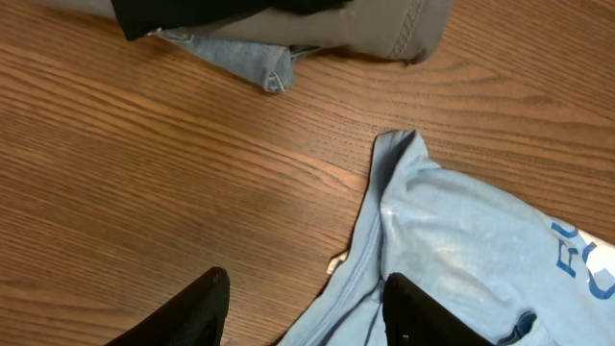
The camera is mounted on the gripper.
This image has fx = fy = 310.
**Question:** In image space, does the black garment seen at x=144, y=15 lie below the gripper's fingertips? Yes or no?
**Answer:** No.

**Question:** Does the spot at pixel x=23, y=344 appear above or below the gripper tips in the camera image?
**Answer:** The spot at pixel x=23, y=344 appears below the gripper tips in the camera image.

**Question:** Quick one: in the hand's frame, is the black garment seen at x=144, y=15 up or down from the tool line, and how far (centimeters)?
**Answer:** You'd move 7.5 cm up.

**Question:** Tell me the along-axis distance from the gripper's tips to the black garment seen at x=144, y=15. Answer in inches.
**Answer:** 4.4 in in the pointing direction.

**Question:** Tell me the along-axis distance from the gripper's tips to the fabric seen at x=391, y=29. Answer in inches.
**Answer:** 6.3 in in the pointing direction.

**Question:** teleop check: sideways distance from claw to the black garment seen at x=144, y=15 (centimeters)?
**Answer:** Roughly 8.6 cm left.

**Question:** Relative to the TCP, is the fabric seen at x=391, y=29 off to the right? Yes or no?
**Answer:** yes

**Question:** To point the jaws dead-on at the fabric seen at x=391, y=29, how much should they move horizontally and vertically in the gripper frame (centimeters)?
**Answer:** The gripper should go 5.6 cm right and 6.7 cm up.

